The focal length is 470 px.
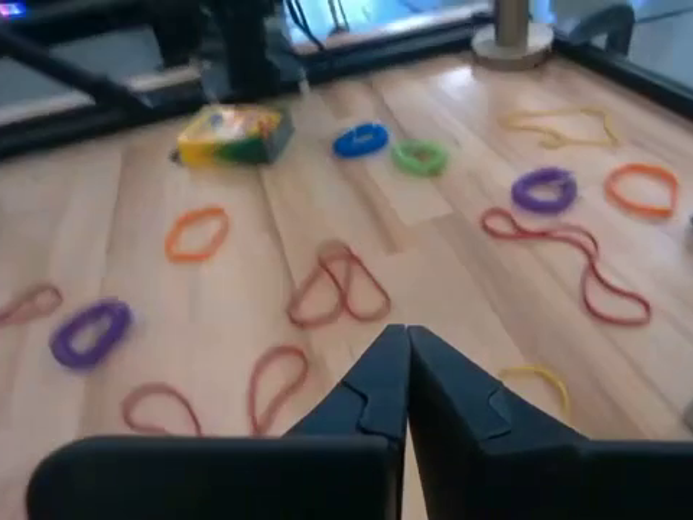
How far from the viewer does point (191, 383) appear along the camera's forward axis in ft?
0.919

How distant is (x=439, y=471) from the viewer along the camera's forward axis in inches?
2.93

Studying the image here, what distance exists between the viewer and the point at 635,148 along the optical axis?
0.394 meters

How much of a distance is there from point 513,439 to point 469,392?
1.4 centimetres

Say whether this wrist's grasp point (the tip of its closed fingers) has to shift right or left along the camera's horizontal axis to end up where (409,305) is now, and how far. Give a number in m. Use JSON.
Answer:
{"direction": "right", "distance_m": 0.025}

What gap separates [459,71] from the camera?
565 millimetres

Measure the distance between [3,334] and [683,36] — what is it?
3.541 meters

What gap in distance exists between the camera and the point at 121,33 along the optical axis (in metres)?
0.922

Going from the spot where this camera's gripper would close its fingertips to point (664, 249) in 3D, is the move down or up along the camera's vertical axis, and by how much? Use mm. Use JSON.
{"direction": "up", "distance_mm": 27}

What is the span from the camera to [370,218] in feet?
1.222

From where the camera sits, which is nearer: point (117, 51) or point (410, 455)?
point (410, 455)

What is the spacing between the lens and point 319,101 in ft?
1.818

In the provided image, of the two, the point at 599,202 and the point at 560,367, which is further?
the point at 599,202

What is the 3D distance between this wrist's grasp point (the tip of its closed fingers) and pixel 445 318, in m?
0.186

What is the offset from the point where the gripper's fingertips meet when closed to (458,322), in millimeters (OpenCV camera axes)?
(53, 19, 176)

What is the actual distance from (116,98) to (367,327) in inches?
17.31

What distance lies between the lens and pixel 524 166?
1.304 feet

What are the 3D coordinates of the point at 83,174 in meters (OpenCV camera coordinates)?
(-0.273, -0.089, 0.499)

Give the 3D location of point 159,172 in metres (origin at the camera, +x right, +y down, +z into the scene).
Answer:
(-0.186, -0.087, 0.476)

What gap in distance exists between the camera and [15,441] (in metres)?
0.269

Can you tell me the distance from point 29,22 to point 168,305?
80.7 centimetres

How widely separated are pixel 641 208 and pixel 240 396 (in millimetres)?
307

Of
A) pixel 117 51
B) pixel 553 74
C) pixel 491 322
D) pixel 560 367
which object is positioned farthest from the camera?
pixel 117 51

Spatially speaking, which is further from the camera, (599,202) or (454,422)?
(599,202)

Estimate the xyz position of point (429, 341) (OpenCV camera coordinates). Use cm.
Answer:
(1.7, 1.7, 9.4)

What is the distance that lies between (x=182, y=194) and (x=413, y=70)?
13.02 inches

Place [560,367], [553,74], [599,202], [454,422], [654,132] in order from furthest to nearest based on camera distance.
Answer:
[553,74] → [654,132] → [599,202] → [560,367] → [454,422]
